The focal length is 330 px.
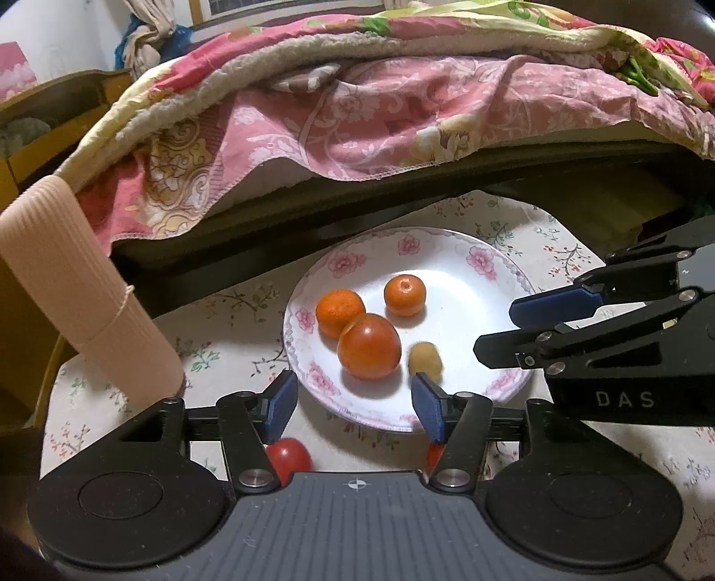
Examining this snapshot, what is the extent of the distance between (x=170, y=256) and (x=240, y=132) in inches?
5.32

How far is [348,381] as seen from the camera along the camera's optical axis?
216mm

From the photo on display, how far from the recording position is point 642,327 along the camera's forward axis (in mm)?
76

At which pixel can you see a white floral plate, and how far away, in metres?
(491,277), 0.250 metres

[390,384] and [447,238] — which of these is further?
[447,238]

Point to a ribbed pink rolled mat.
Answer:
(76,290)

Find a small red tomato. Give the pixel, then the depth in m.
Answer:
[290, 456], 0.172 m

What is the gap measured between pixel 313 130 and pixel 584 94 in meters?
0.332

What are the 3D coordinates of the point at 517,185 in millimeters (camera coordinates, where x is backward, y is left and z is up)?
(-316, -175, 125)

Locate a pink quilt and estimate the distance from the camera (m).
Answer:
(402, 111), 0.243 m

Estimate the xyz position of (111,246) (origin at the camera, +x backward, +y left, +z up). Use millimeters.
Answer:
(-200, 183, 41)

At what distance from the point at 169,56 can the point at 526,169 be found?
2.442m

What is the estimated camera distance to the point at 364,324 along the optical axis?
20.4cm

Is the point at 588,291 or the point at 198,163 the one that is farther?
the point at 198,163

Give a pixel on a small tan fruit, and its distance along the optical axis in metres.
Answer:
(424,357), 0.201 metres

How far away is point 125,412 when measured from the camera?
0.222 metres

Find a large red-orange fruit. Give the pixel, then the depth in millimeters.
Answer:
(368,346), 197 millimeters

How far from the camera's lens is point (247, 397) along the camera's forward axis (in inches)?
4.28

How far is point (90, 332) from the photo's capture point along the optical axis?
0.513 ft

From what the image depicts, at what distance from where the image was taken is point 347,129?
9.44 inches

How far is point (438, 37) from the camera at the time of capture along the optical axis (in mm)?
247

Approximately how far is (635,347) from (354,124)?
243mm

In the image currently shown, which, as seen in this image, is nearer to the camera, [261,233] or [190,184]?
[190,184]
